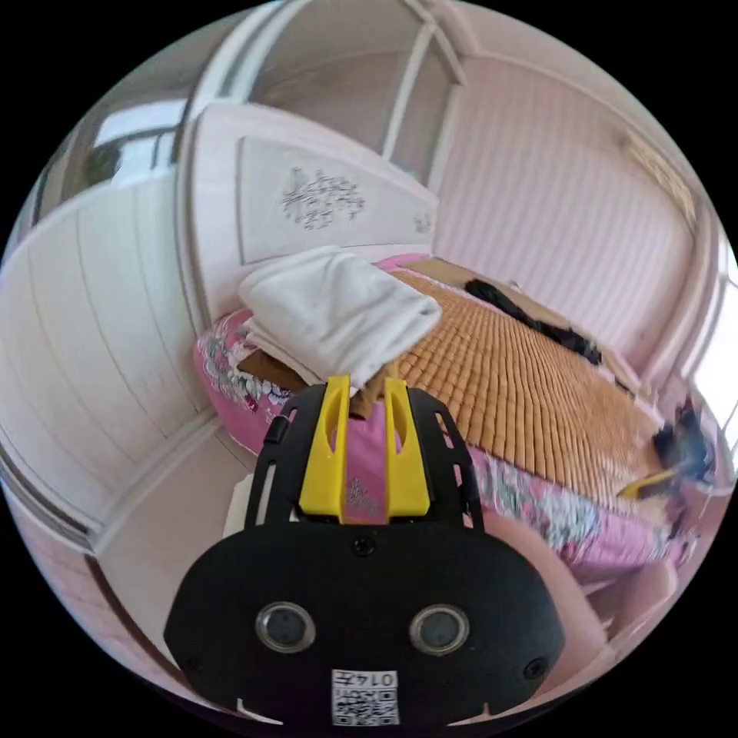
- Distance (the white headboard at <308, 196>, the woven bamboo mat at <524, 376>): 92.9cm.
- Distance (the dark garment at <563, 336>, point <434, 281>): 85.3cm.
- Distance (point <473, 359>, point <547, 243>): 204.7cm.
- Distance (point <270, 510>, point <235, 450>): 97.0cm.
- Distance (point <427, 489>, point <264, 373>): 40.4cm.
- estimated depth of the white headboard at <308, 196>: 57.3cm.
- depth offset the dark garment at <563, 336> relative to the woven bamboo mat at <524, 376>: 39.4cm.
